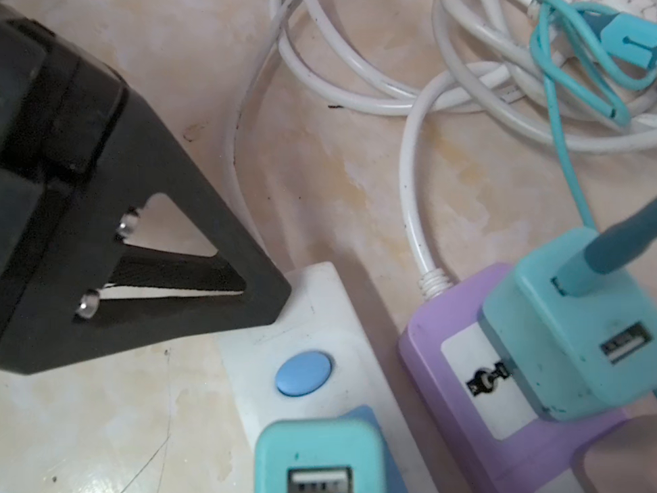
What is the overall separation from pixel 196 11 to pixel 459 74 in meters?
0.160

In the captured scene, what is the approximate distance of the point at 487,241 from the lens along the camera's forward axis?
203 mm

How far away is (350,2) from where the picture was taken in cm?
26.5

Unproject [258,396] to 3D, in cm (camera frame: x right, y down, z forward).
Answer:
(-2.4, 4.8, 15.2)

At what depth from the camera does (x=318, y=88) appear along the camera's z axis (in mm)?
228

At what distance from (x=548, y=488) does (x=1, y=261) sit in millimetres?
154

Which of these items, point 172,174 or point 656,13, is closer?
point 172,174

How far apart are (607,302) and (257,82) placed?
19.5 centimetres

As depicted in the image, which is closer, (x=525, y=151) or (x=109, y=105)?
(x=109, y=105)

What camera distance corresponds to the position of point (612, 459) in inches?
4.51

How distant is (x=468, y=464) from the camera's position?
150 millimetres

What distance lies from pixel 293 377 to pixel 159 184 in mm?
75

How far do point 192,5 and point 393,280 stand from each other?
0.194 m

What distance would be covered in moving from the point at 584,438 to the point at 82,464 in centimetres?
18.0

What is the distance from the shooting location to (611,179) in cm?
21.3

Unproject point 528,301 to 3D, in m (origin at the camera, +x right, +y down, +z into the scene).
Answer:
(0.051, 0.013, 0.117)

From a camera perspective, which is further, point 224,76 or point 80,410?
point 224,76

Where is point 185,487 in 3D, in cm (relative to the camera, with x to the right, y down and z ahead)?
(-5.4, 8.6, 16.7)

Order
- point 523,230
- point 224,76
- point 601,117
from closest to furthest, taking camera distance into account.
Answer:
point 601,117 < point 523,230 < point 224,76

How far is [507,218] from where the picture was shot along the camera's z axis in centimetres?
20.7

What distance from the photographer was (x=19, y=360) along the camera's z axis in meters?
0.106

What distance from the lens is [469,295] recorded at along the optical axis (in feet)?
0.529

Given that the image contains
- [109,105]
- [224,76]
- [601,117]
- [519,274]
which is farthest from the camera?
[224,76]
